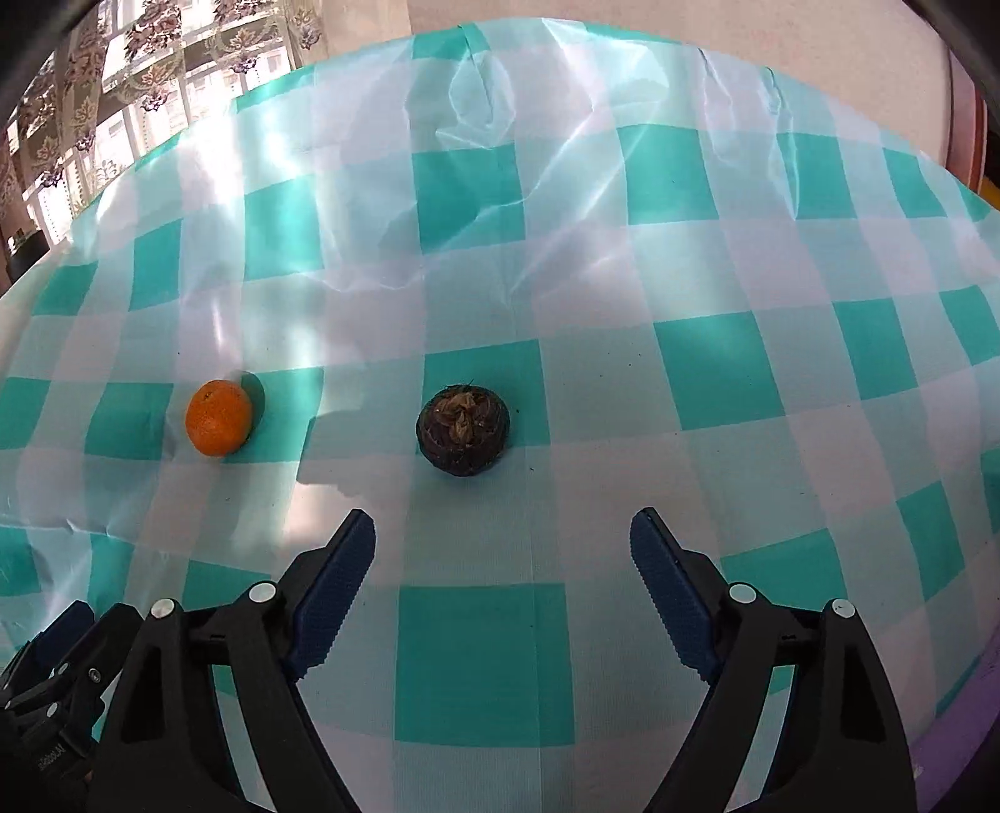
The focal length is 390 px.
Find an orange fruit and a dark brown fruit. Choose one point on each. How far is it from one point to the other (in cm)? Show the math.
Orange fruit: at (220, 413), depth ≈ 15.2 cm
Dark brown fruit: at (463, 424), depth ≈ 13.8 cm
Gap across the image ≈ 12.4 cm
Depth gap = 15.2 − 13.8 = 1.4 cm
Total distance = √(gap across the image² + depth gap²) = √(12.4² + 1.4²) = 12.5 cm
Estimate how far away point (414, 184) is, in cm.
16.6
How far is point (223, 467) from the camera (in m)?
0.161
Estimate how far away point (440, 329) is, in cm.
19.1
